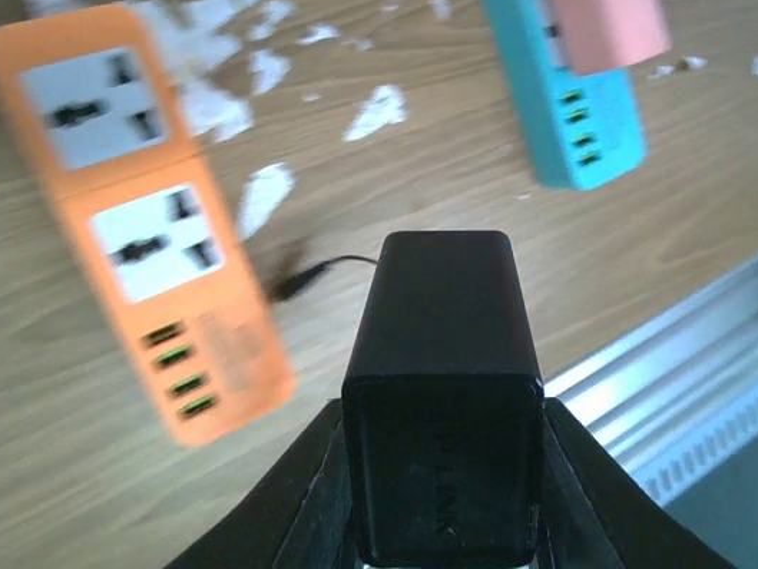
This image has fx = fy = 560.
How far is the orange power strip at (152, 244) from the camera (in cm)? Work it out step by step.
Real size ≈ 15.7 cm
Endpoints: (51, 16), (234, 429)
Apparent size = √((234 - 51)² + (429 - 16)²) = 452 px
Depth = focal length · real size / apparent size = 560 · 15.7 / 452 = 19.5 cm
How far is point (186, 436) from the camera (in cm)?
21.0
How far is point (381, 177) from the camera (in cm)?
26.5
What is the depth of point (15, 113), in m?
0.18
